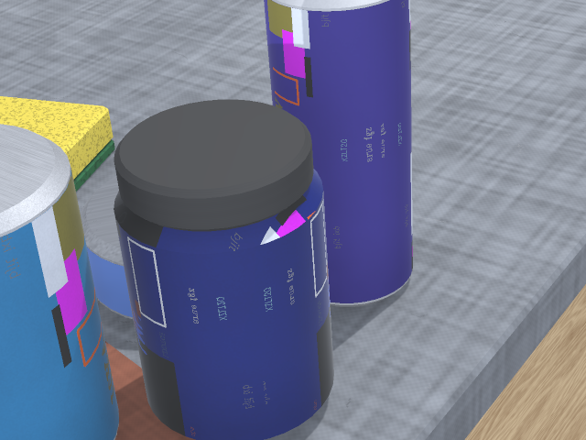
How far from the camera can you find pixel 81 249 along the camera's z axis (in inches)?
14.01

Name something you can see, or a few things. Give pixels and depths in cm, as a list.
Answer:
- jar [226, 268]: 34.6 cm

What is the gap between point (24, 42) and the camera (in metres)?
0.713

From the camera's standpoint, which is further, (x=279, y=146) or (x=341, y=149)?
(x=341, y=149)

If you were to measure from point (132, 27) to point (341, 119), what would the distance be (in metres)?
0.347

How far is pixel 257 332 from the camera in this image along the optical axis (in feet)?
1.184

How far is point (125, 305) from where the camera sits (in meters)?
0.451

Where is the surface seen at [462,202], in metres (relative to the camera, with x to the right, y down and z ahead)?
(0.078, -0.008, 0.519)

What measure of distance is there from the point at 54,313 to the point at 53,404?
32 millimetres

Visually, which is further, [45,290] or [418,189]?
[418,189]

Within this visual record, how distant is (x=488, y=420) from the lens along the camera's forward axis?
1602 mm

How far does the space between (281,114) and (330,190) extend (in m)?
0.058

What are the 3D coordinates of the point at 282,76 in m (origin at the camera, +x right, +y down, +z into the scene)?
(-0.004, -0.052, 0.410)

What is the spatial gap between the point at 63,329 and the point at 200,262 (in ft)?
0.157

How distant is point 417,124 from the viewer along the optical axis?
586 mm

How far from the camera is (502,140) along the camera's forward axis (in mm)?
566

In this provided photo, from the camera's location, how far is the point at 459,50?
2.164 ft
